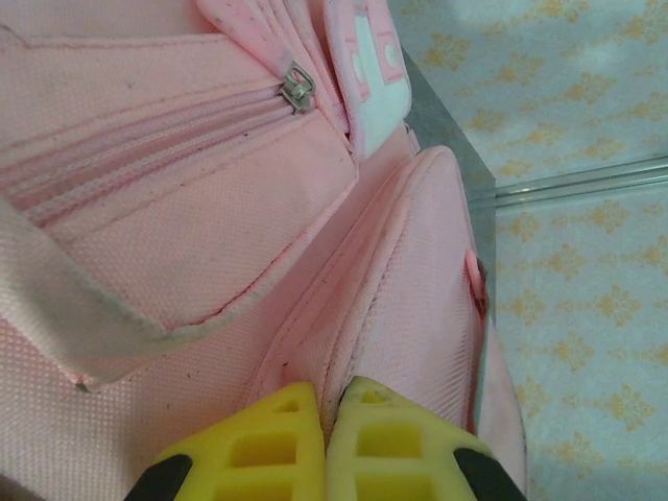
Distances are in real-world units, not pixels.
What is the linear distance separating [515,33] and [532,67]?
0.057 m

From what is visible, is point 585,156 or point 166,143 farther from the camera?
point 585,156

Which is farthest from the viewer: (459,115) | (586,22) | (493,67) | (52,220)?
(459,115)

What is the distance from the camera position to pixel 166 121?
0.080 meters

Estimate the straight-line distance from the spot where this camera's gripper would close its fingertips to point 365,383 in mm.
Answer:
12

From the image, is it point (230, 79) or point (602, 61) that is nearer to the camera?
point (230, 79)

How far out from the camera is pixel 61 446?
2.74 inches

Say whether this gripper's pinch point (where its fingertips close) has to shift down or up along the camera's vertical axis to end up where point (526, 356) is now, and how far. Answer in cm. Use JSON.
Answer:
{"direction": "down", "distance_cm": 13.2}

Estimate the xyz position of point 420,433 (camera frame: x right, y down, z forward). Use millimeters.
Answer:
(15, 31, 69)

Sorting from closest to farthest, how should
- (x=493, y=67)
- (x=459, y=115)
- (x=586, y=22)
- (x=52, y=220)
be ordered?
(x=52, y=220) → (x=586, y=22) → (x=493, y=67) → (x=459, y=115)

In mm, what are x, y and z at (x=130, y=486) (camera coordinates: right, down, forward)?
(-38, 45, 78)

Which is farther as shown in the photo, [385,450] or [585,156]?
[585,156]

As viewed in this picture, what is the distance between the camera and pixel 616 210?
63.4 cm

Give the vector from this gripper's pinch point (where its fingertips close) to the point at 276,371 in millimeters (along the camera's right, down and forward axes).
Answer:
(-14, -5, 7)

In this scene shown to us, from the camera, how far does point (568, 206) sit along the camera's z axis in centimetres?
68.1

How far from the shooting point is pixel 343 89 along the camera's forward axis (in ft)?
0.444

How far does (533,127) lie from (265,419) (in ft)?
2.030

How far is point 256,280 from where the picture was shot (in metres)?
0.093

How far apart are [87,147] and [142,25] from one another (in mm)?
35

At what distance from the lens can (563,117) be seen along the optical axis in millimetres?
547

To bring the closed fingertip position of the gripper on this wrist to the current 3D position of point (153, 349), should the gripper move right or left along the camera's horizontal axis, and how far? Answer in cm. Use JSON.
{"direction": "left", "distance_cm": 3.3}

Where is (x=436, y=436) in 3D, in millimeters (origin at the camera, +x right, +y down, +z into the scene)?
(18, 30, 66)

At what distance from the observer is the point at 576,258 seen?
649 millimetres

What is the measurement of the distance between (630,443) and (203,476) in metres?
0.669

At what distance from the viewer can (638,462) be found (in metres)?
0.524

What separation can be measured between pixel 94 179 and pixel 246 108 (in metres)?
0.043

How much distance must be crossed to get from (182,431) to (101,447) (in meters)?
0.016
